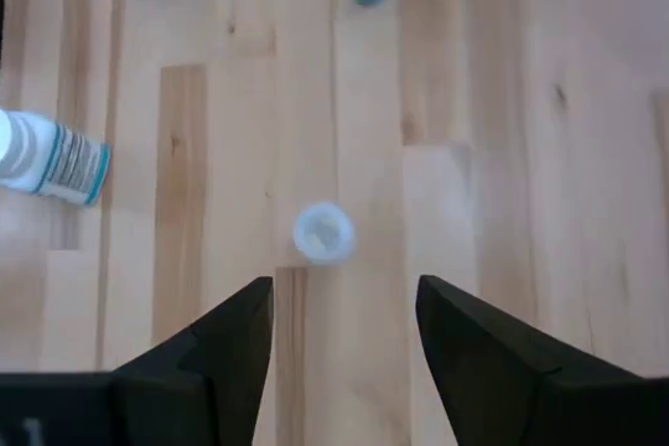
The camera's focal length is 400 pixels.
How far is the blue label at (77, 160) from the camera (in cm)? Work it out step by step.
True span ≈ 4.4 cm
Edges: (64, 199), (86, 138)
Span in the image = √((86 - 64)² + (199 - 138)²) = 65 px
Depth = focal length · true span / span in the image = 400 · 4.4 / 65 = 27.1 cm
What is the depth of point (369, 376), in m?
0.258
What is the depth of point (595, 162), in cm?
25.0
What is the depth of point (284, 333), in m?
0.269
